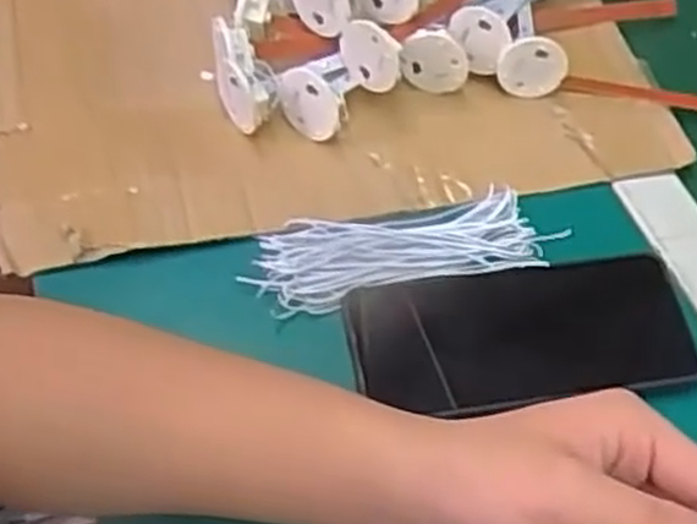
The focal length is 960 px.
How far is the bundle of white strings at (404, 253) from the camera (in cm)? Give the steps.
Edges: (258, 293), (571, 230)
Real span ≈ 15.9 cm
Span in pixels = √((571 − 258)² + (293 − 230)²) = 319 px
Distance from the camera = focal length × real span ÷ span in pixels = 960 × 15.9 ÷ 319 = 47.8 cm
